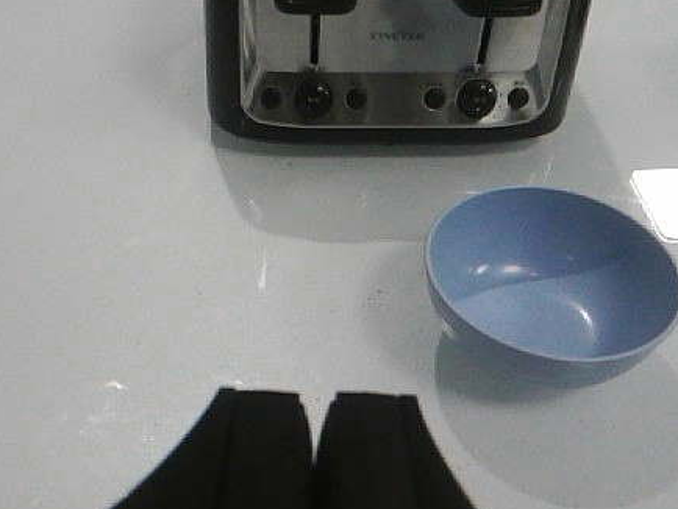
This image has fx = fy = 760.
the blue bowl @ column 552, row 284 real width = 13 cm.
